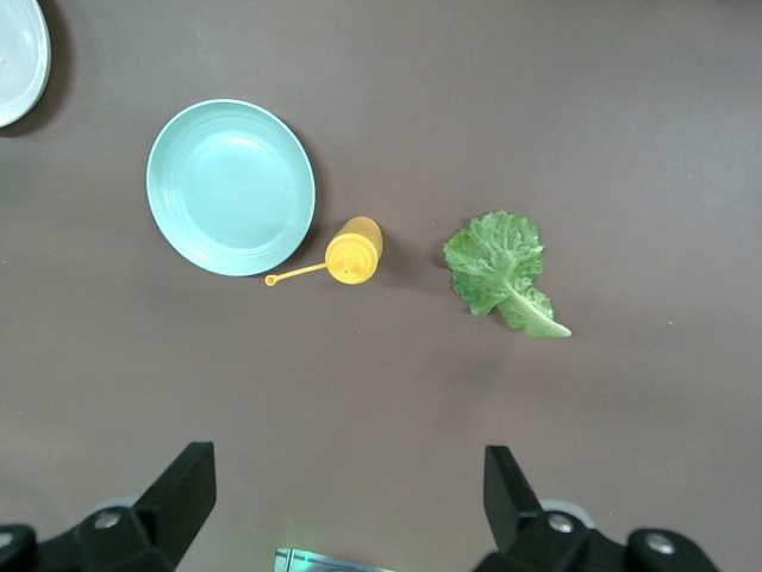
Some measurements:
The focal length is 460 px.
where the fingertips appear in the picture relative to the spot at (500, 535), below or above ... Above
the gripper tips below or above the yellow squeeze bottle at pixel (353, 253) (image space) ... Below
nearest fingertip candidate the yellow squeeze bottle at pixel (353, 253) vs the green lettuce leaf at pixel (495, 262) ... The yellow squeeze bottle
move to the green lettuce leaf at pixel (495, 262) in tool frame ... Right 0.144 m, then up 0.046 m, then forward 0.376 m
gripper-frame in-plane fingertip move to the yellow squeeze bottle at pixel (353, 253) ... Left 0.014 m, then up 0.062 m
